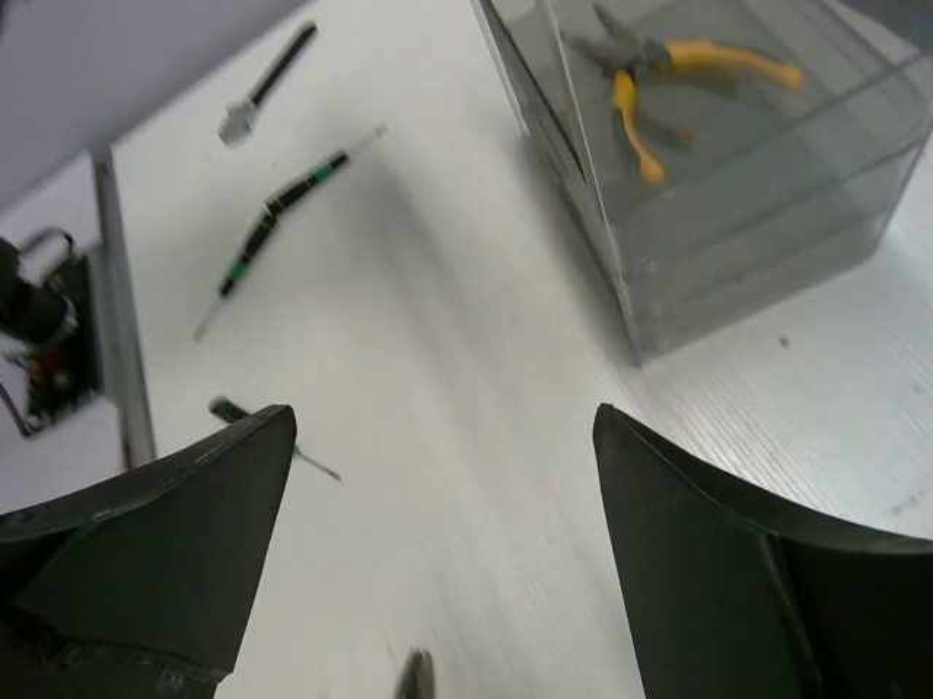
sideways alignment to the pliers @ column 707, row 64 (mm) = right by 138
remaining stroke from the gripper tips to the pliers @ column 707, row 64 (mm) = 244
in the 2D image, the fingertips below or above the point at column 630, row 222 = below
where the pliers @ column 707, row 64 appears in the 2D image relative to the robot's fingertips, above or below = above
